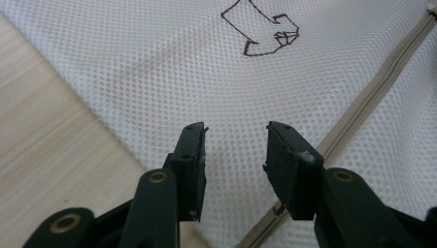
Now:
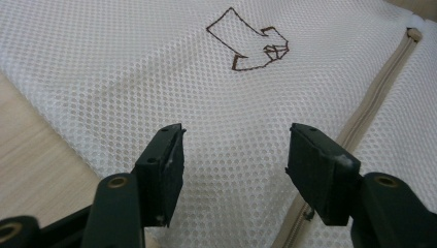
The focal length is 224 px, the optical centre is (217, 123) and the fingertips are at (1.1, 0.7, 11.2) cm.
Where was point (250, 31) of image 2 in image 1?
[263, 18]
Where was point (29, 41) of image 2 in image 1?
[59, 22]
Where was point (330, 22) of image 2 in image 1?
[342, 9]
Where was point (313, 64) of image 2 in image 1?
[322, 49]
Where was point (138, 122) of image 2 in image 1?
[157, 100]
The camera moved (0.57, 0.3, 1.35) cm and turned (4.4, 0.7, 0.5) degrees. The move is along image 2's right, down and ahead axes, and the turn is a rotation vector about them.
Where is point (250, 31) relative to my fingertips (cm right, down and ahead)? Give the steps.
Match in image 1: (263, 18)
Lens distortion: small
Corrected for the turn = (263, 18) rotated by (-4.4, -0.7, -0.5) degrees = (258, 38)
Parallax in x = 258 - 250 = 8 px, too small to triangulate
Estimated depth ≈ 18.5 cm
Right of the camera = (x - centre x) × depth / focal length = (250 - 217) × 18.5 / 224 = 2.7 cm
Down from the camera = (y - centre y) × depth / focal length = (31 - 123) × 18.5 / 224 = -7.6 cm
Offset = (right, down, depth) - fingertips = (2.7, -7.6, 18.5) - (1.1, 0.7, 11.2) = (1.6, -8.3, 7.3) cm
Between the fingers? no
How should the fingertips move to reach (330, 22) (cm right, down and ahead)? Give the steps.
Match in image 1: (342, 9)
Lens distortion: small
Corrected for the turn = (342, 9) rotated by (-4.4, -0.7, -0.5) degrees = (333, 30)
Parallax in y = 30 - 22 = 8 px, too small to triangulate
Estimated depth ≈ 20.7 cm
Right of the camera ≈ 10.6 cm
Down from the camera ≈ -9.4 cm
Offset = (right, down, depth) - fingertips = (10.6, -9.4, 20.7) - (1.1, 0.7, 11.2) = (9.5, -10.1, 9.5) cm
Between the fingers? no
